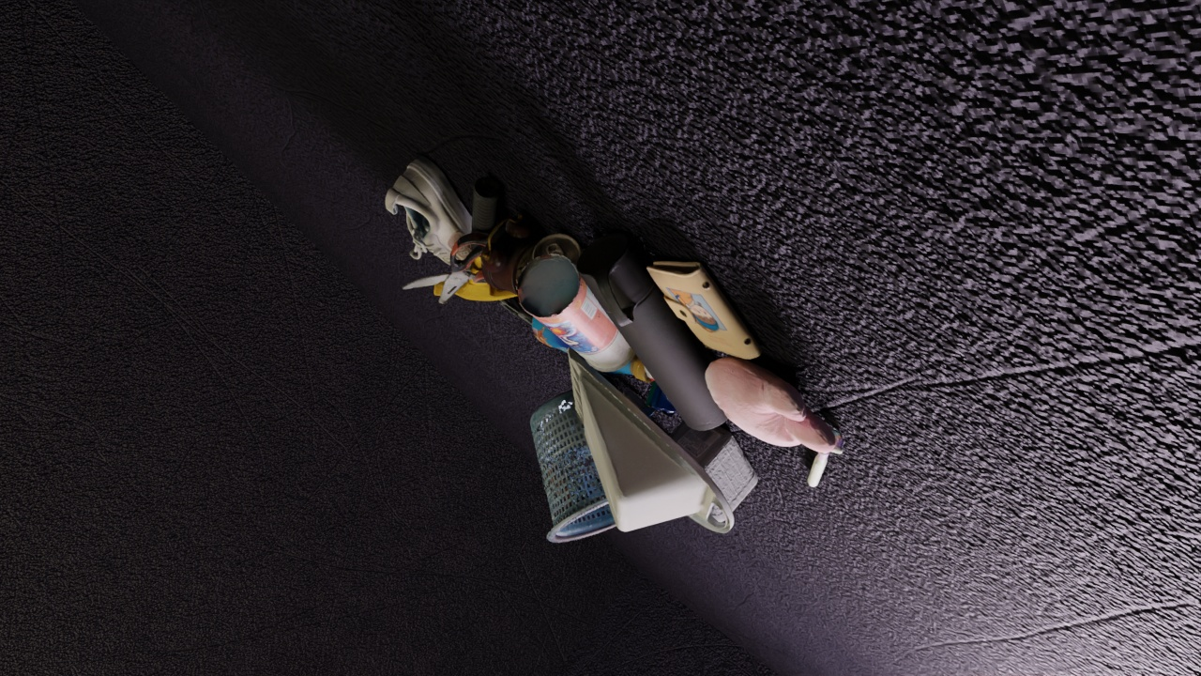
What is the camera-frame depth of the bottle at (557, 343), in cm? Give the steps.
Edge pixels: (533, 330), (651, 377)
Physical size across the view ≈ 16.5 cm
Size in pixels = √((651 − 533)² + (377 − 330)²) = 127 px
Focal length ≈ 860 px
Depth = focal length × physical size / size in pixels = 860 × 16.5 / 127 = 111.7 cm
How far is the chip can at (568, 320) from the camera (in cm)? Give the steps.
Edge pixels: (533, 259), (609, 372)
Physical size across the view ≈ 15.0 cm
Size in pixels = √((609 − 533)² + (372 − 259)²) = 136 px
Depth = focal length × physical size / size in pixels = 860 × 15.0 / 136 = 94.9 cm
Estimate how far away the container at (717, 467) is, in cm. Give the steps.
Edge pixels: (682, 422), (744, 500)
Physical size across the view ≈ 13.3 cm
Size in pixels = √((744 − 682)² + (500 − 422)²) = 100 px
Depth = focal length × physical size / size in pixels = 860 × 13.3 / 100 = 114.4 cm
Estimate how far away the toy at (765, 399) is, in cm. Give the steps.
Edge pixels: (707, 366), (842, 450)
Physical size across the view ≈ 15.7 cm
Size in pixels = √((842 − 707)² + (450 − 366)²) = 159 px
Depth = focal length × physical size / size in pixels = 860 × 15.7 / 159 = 84.9 cm
